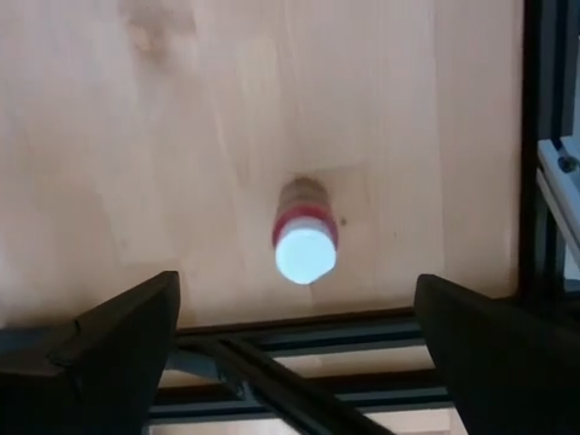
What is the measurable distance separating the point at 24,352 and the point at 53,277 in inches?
10.75

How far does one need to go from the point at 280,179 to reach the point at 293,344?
0.392 ft

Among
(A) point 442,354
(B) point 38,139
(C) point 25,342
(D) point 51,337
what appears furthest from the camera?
(C) point 25,342

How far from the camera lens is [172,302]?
3.87 inches

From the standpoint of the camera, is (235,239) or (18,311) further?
(18,311)

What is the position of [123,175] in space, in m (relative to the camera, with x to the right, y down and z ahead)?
(-0.117, -0.029, 0.267)

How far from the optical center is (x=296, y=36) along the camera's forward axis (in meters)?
0.241

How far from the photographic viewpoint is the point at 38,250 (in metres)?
0.284

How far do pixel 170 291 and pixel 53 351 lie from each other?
38mm

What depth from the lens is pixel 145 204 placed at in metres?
0.272

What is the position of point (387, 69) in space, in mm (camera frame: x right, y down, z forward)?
(59, -91, 246)

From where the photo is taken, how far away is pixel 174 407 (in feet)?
0.972

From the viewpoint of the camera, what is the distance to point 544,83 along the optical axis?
0.245 metres

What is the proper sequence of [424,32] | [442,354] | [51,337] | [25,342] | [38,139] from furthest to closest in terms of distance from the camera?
[25,342], [38,139], [424,32], [442,354], [51,337]

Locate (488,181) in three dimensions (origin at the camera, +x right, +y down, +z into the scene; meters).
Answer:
(0.129, -0.023, 0.264)

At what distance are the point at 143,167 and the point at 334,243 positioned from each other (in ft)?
0.515

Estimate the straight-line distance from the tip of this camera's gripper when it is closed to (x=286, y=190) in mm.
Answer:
156

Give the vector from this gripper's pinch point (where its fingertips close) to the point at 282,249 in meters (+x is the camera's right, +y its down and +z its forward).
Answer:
(-0.005, -0.006, 0.065)

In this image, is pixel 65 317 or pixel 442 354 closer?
pixel 442 354

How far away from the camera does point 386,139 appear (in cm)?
25.7

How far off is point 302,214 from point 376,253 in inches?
4.16

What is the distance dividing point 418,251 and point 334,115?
11.1 centimetres

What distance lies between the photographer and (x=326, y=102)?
25.1cm

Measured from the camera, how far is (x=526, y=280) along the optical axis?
0.279 metres

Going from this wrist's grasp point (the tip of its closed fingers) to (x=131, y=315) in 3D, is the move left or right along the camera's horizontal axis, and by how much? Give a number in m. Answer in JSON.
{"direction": "left", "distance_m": 0.033}

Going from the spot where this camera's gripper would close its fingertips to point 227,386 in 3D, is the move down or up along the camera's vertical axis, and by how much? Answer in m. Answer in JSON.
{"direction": "down", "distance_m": 0.090}

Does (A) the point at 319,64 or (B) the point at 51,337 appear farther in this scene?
(A) the point at 319,64
